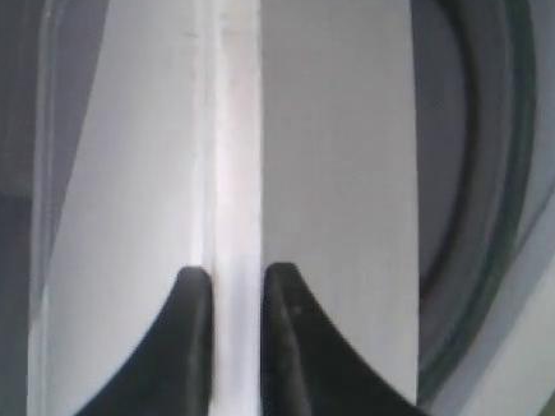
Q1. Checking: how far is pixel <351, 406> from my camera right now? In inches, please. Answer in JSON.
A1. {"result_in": 2.9}

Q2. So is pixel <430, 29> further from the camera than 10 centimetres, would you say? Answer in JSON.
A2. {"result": true}

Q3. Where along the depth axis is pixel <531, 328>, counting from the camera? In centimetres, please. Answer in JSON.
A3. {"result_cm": 21.7}

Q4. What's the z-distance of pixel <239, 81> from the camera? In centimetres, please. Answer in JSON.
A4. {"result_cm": 11.7}

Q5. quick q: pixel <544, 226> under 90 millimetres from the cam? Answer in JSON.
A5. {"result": false}

